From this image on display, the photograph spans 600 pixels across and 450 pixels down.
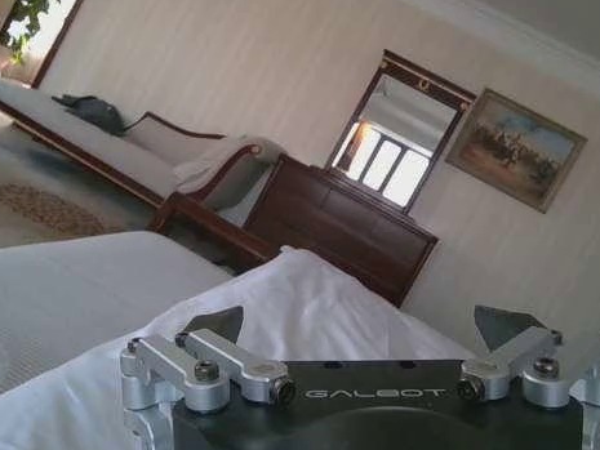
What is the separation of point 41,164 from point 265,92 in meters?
1.611

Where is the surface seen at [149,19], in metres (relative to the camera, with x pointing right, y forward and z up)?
(-1.163, 3.927, 1.587)

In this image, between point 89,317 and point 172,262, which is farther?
point 172,262

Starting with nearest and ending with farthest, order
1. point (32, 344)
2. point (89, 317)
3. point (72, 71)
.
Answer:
point (32, 344), point (89, 317), point (72, 71)

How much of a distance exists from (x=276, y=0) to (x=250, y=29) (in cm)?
28.7

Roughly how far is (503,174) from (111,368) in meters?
3.442

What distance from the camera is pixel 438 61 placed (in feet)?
11.787

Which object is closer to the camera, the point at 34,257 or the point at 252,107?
the point at 34,257

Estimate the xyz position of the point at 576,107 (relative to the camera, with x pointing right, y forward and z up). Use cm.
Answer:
(196.2, 345.0, 83.3)

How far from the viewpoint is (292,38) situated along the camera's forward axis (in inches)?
147.92

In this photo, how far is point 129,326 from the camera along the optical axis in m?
1.085

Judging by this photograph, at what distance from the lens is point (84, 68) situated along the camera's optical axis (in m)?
4.021

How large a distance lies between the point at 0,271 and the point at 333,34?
3.171 meters

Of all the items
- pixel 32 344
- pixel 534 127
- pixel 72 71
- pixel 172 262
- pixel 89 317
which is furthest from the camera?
pixel 72 71

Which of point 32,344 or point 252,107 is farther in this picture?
point 252,107

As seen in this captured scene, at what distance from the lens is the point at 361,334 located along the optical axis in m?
1.188

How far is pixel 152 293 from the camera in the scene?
130.6 cm

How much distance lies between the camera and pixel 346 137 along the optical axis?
3693 millimetres

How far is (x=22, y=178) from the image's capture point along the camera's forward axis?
3.035 meters

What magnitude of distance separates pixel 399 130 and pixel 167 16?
1992mm

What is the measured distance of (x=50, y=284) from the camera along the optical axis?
3.589ft

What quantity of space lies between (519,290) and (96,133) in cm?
310.6

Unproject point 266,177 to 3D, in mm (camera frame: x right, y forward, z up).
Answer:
(-224, 3492, 328)
